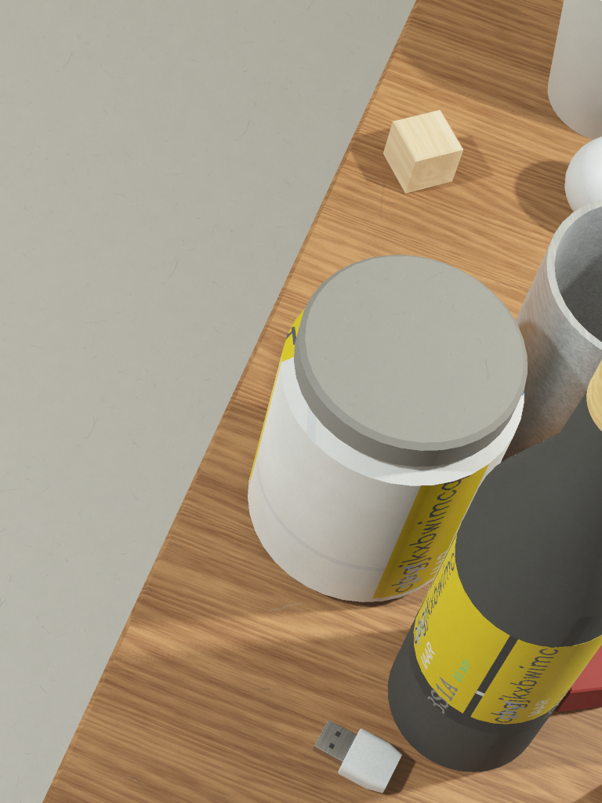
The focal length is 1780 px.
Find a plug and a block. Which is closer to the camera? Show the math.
Plug: pixel (359, 755), depth ≈ 65.0 cm
Block: pixel (422, 151), depth ≈ 78.7 cm
Compare the depths: 65.0 < 78.7
Closer to the camera: plug
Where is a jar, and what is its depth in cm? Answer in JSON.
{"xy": [384, 425], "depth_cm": 59.5}
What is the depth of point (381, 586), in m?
0.676
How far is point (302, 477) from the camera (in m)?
0.633
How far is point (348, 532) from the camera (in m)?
0.641
